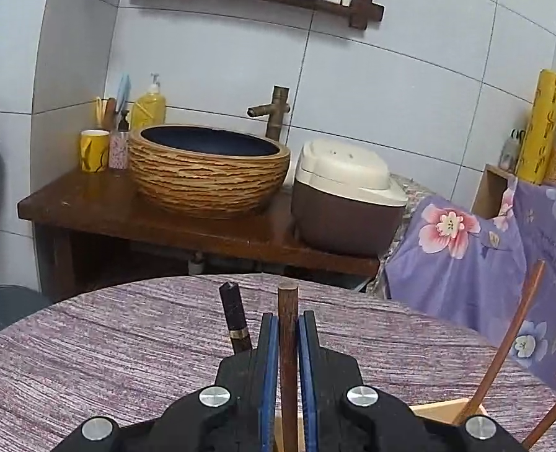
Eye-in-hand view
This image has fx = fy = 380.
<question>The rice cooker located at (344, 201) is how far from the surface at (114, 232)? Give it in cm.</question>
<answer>It's about 45.5 centimetres.</answer>
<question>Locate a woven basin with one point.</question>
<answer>(209, 170)</answer>
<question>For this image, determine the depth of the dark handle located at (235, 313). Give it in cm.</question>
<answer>15.6 centimetres or so.</answer>
